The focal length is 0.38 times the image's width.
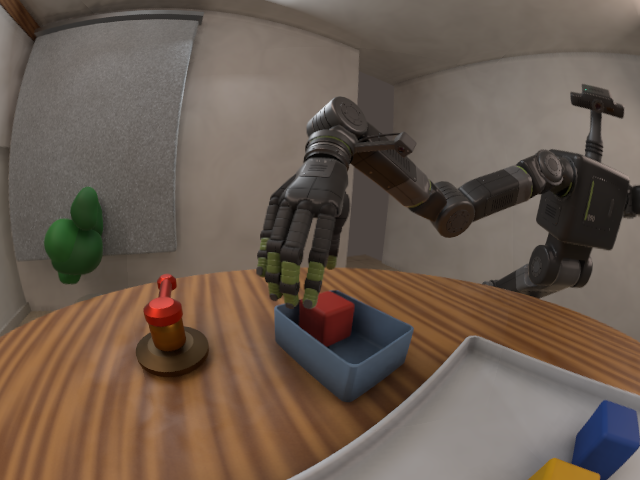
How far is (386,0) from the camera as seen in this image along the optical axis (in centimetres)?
110.6

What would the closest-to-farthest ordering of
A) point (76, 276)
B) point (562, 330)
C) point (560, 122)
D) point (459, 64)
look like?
1. point (562, 330)
2. point (76, 276)
3. point (560, 122)
4. point (459, 64)

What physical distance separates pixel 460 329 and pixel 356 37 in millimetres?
2395

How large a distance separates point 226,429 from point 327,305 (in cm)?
17.3

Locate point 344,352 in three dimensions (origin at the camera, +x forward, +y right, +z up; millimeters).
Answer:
(267, 29, -132)

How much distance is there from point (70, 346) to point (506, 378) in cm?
52.5

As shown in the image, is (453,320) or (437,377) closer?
(437,377)

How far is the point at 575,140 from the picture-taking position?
1.026m

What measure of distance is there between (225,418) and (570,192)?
0.805 meters

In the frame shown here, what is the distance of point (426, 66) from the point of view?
1994 millimetres

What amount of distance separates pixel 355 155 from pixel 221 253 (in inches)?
63.76

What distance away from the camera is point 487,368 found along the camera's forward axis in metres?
0.215

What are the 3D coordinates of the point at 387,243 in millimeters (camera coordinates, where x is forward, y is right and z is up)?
(3009, 846, -44)

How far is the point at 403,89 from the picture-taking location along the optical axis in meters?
2.504

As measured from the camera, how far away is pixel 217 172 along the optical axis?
1608mm

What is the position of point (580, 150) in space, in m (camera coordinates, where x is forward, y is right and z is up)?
(1.006, 1.957, 0.672)

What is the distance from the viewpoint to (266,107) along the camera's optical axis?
5.456 ft

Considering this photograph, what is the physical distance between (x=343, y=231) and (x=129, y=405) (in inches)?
85.90

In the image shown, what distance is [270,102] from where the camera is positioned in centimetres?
166.7

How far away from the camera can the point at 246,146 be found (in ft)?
5.471

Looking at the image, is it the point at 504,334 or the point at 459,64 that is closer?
the point at 504,334

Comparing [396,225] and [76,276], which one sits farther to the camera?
[396,225]

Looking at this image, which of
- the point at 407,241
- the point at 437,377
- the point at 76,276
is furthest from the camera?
the point at 407,241
